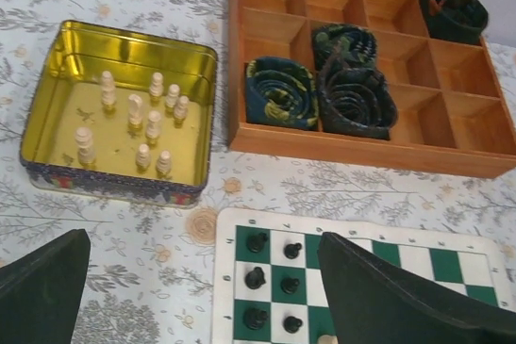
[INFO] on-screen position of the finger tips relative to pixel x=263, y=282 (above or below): above
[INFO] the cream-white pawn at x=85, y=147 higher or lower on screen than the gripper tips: higher
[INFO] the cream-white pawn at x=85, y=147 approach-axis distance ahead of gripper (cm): 19.9
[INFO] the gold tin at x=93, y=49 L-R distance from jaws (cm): left 12.6
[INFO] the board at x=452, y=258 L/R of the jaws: right
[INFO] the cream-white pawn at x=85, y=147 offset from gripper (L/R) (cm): left 11.9
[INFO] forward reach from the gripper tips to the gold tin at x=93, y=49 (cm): 31.9
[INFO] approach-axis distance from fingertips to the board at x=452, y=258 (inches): 5.8
